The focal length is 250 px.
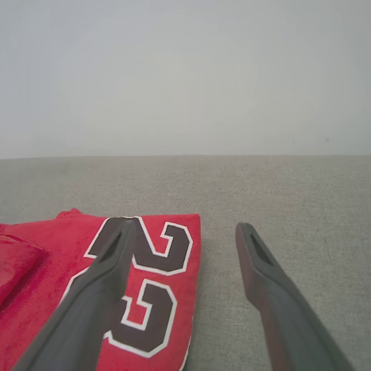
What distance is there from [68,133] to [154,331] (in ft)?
2.19

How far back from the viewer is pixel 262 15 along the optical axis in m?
0.45

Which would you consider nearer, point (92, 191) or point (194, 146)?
point (92, 191)

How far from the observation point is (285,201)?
29.2cm

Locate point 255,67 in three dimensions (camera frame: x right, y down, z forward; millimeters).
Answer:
(136, -231, 496)

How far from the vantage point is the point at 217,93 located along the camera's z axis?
0.54m

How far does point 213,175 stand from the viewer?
364 mm

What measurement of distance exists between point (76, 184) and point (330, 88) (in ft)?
1.62

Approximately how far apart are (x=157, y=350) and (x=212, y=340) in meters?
0.05

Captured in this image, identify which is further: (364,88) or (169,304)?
(364,88)

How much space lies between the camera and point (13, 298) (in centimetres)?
18.0

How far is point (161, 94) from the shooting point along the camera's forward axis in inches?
22.58

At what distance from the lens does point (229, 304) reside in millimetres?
201

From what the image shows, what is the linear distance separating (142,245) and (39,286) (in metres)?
0.08

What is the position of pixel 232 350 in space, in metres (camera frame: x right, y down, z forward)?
(0.033, 0.115, 0.176)

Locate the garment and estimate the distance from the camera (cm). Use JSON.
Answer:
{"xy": [8, 273], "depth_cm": 18.0}

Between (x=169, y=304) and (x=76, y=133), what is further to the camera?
(x=76, y=133)

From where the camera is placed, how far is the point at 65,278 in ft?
0.61
